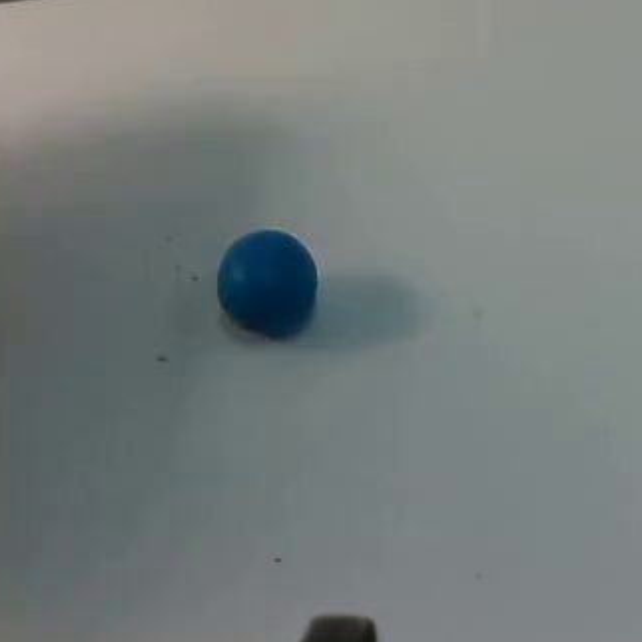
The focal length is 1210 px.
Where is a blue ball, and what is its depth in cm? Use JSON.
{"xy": [268, 276], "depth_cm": 47.9}
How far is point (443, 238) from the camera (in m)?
0.538
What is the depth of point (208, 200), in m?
0.573
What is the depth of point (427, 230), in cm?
54.3
